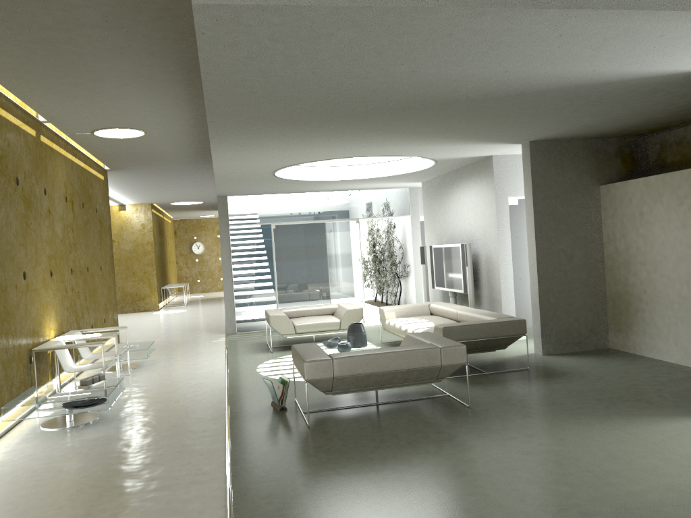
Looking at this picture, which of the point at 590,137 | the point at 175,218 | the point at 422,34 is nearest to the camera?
the point at 422,34

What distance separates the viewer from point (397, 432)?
15.8 feet

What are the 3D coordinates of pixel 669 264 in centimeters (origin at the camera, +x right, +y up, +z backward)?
(356, -6, -659)

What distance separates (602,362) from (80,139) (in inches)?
295

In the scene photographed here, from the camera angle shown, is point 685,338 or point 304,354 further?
point 685,338

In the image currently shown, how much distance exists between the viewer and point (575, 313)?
7.64 m

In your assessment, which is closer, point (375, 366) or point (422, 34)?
point (422, 34)

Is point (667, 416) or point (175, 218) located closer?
point (667, 416)

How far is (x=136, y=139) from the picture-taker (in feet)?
28.5

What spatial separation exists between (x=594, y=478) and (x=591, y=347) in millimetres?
4344

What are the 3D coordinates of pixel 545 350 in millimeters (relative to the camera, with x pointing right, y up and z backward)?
(2525, -1154, -7553)

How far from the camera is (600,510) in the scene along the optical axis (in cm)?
323

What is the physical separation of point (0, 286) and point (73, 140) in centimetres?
349

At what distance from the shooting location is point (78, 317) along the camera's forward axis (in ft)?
27.9

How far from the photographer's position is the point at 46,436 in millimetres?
5374

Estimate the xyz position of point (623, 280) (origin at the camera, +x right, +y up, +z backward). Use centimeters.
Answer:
(342, -26, -736)

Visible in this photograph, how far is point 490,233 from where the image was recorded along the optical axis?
8.78m

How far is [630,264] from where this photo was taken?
7.22 metres

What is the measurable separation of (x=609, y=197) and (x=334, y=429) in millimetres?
4774

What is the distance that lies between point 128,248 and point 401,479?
16.0 meters

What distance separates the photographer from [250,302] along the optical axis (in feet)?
38.7

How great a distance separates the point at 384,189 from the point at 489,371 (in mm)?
6182

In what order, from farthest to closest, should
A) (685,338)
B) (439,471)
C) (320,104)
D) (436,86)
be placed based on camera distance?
(685,338), (320,104), (436,86), (439,471)
